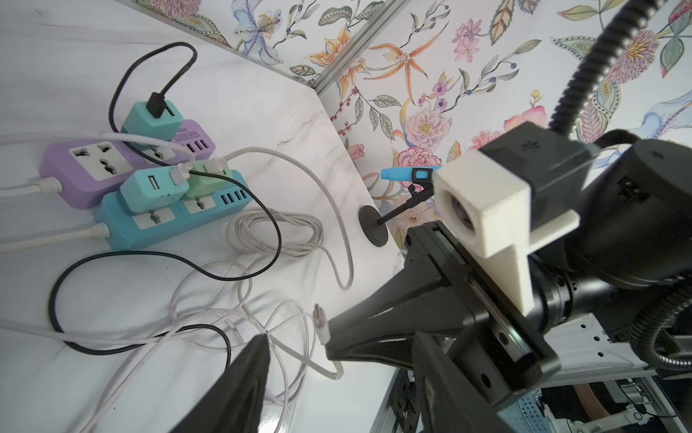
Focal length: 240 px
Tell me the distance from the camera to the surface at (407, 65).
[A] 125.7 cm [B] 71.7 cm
B

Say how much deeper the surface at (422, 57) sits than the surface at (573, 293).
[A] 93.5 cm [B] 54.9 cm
B

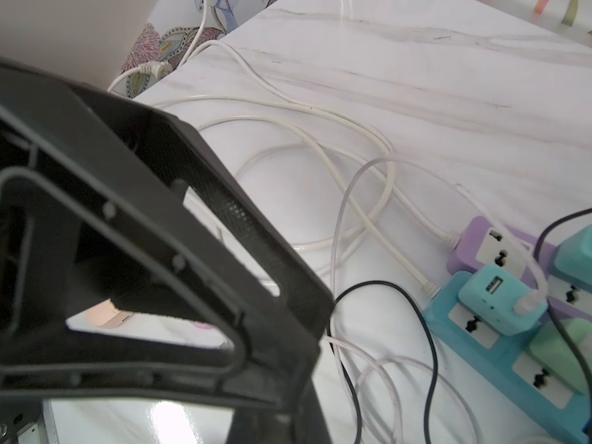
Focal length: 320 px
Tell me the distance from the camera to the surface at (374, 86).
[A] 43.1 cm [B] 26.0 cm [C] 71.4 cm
A

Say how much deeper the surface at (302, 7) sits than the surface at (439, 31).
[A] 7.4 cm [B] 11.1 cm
A

